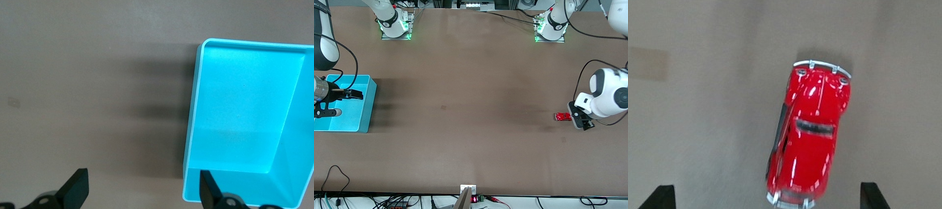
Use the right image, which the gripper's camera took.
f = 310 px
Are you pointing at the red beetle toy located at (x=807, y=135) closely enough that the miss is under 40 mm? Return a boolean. True
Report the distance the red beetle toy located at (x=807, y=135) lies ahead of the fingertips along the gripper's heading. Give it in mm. 44
